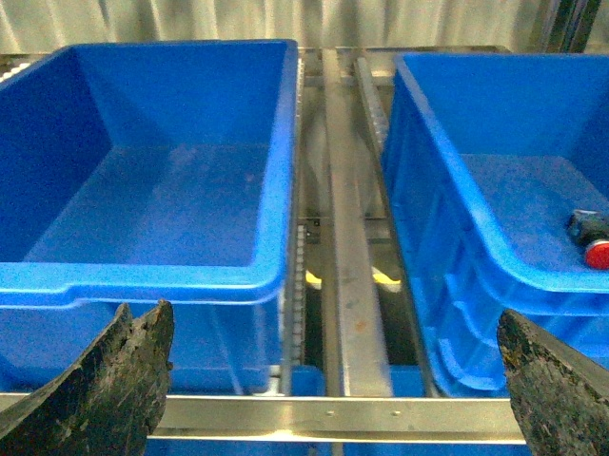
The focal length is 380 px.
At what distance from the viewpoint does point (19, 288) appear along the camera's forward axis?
0.697 feet

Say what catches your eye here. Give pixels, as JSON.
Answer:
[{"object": "steel cross bar", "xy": [333, 413]}]

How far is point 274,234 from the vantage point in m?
0.250

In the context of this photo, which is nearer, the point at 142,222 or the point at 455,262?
the point at 455,262

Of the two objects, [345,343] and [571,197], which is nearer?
[345,343]

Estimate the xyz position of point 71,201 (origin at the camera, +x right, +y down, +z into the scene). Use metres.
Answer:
(-0.344, -0.046, 0.558)

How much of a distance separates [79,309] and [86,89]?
51.0 cm

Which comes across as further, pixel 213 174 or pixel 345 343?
pixel 213 174

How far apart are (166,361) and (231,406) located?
0.818 feet

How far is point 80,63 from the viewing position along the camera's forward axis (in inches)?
23.11

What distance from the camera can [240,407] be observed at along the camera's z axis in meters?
0.317

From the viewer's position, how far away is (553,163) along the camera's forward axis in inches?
24.58

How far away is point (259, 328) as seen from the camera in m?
0.253

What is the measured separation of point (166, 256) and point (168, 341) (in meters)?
0.403

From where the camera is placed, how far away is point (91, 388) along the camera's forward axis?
0.235 feet

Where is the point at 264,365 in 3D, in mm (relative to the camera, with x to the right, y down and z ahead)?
(-31, 105, 300)

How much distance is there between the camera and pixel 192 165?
24.90 inches

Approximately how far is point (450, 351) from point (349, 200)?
0.244 metres
